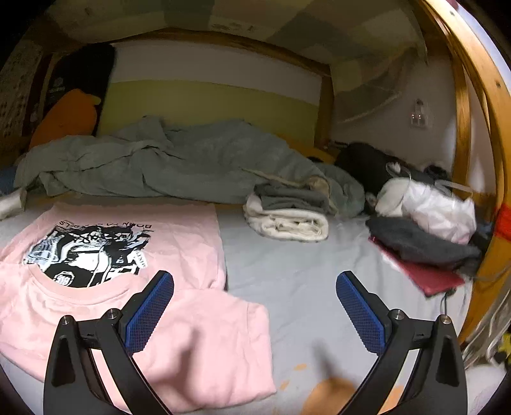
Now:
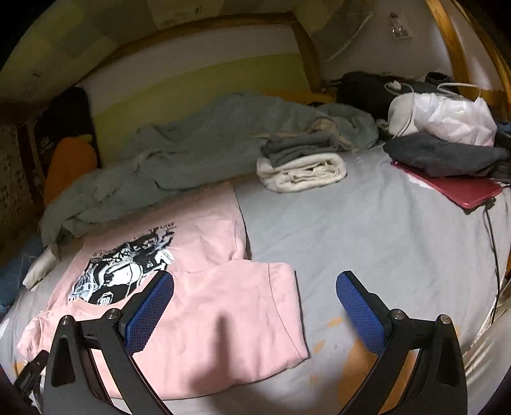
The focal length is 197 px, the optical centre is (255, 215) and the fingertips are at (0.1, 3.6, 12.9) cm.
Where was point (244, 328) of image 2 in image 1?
[220, 357]
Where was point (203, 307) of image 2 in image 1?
[178, 327]
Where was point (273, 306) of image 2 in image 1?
[248, 343]
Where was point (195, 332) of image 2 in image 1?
[167, 349]
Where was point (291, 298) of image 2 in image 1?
[265, 338]
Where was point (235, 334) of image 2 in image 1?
[210, 361]
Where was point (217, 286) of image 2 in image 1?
[194, 310]
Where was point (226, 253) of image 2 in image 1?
[206, 280]
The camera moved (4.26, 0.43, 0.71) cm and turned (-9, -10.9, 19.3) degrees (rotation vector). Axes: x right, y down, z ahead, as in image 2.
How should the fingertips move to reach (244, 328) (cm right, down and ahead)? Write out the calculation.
Match in image 1: (220, 357)
Lens distortion: too large to triangulate
Depth ≈ 13.9 cm
Right of the camera ≈ -0.9 cm
Down from the camera ≈ 9.1 cm
Offset = (right, down, depth) - fingertips = (-0.9, 9.1, 13.9) - (0.1, 3.6, 12.9) = (-1.0, 5.5, 1.0) cm
Between the fingers? no
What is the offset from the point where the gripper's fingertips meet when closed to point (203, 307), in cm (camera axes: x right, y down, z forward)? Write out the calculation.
Match in image 1: (178, 327)
Lens distortion: noticeable, but triangulation still works here
With the camera's turn undone = (178, 327) rotated by (9, 10.9, -19.3) degrees = (253, 297)
Parallax in x = 253 - 203 = 50 px
Pixels from centre = 253 - 255 = -2 px
Depth = (focal length · move right - pixels from centre · move ahead) / parallax = (197 · 4.26 - (-2) · 0.71) / 50 = (839.22 - (-1.42)) / 50 = 840.64 / 50 = 16.8 cm
Right of the camera ≈ -5.0 cm
Down from the camera ≈ 8.8 cm
Offset = (right, down, depth) - fingertips = (-5.0, 8.8, 16.8) - (0.1, 3.6, 12.9) = (-5.1, 5.2, 3.9) cm
Between the fingers? no
